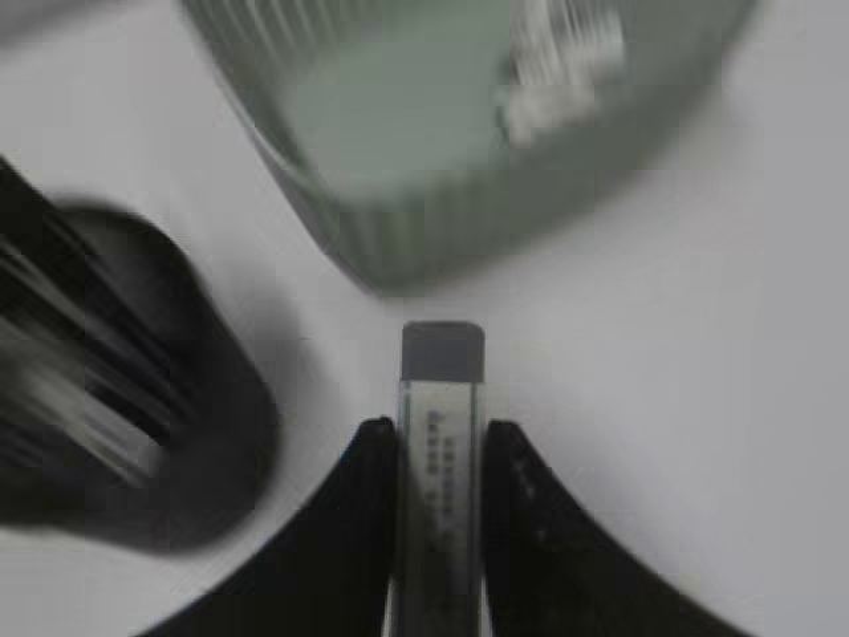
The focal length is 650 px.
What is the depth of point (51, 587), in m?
0.24
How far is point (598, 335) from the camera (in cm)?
27.7
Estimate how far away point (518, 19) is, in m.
0.34
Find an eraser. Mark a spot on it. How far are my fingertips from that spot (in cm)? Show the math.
Where the fingertips would meet: at (439, 487), depth: about 12.0 cm
Eraser: at (441, 400), depth: about 10.6 cm
Ahead = object depth - fingertip depth = 10.6 - 12.0 = -1.4 cm
Right of the fingertips: about 0.0 cm
Down from the fingertips: about -1.8 cm
Straight-line distance = sqrt(ahead^2 + right^2 + down^2) = sqrt((-1.4)^2 + 0.0^2 + (-1.8)^2) = 2.3 cm
